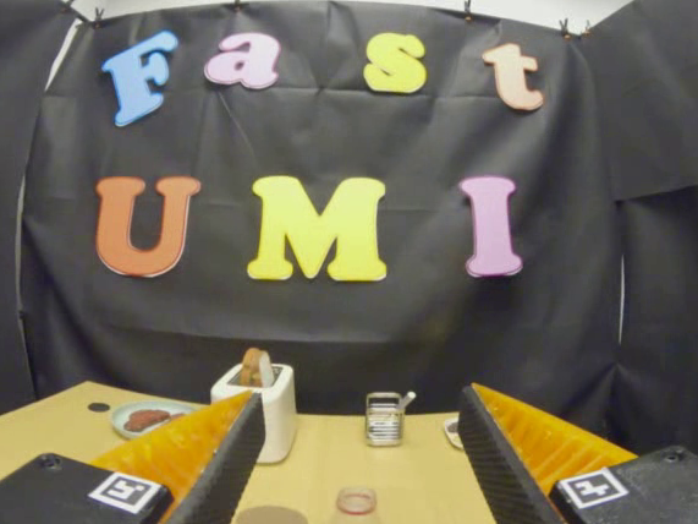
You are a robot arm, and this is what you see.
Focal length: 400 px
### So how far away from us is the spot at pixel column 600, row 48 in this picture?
39 inches.

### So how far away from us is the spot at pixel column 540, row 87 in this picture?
42 inches.

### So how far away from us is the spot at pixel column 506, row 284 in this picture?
39 inches.

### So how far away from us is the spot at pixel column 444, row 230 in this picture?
39 inches.

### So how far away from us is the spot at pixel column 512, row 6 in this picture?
46 inches.

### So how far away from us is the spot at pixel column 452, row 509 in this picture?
18 inches.

